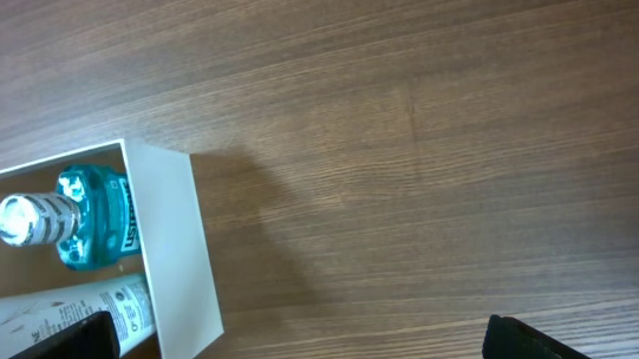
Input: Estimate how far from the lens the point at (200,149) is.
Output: It's roughly 39.2 centimeters from the lens.
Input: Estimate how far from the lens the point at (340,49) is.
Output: It's roughly 37.4 centimeters from the lens.
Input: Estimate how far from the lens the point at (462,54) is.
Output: It's roughly 35.6 centimeters from the lens.
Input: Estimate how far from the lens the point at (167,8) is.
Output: It's roughly 40.8 centimeters from the lens.
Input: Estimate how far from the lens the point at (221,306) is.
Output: It's roughly 37.8 centimeters from the lens.
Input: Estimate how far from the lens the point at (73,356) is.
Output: It's roughly 7.4 centimeters from the lens.
